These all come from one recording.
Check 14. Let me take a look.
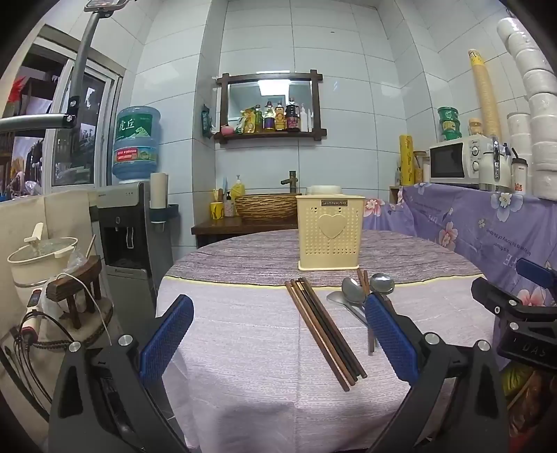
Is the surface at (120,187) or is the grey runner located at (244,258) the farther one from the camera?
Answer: the surface at (120,187)
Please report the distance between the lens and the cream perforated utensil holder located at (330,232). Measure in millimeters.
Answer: 422 mm
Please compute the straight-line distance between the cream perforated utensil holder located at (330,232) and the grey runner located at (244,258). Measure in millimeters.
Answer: 228 mm
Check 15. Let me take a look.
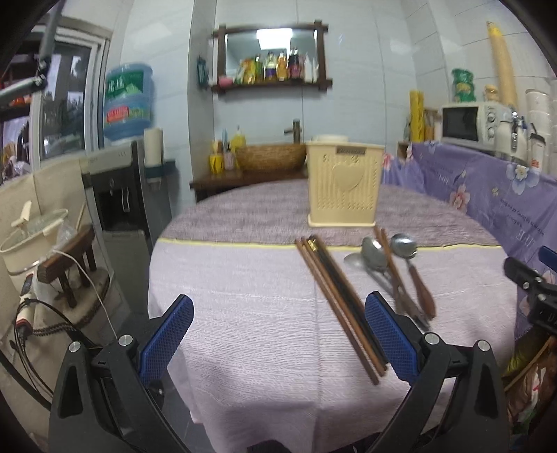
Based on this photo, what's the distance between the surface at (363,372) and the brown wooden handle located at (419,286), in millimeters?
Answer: 135 mm
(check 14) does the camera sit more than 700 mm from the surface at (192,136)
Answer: yes
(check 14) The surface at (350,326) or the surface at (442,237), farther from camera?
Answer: the surface at (442,237)
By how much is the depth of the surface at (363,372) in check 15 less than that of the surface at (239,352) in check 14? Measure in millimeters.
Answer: 75 mm
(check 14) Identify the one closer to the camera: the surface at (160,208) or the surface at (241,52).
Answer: the surface at (160,208)
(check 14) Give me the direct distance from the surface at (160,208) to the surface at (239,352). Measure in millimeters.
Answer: 867 mm
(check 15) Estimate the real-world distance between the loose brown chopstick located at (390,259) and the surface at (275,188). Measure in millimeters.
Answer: 490 mm
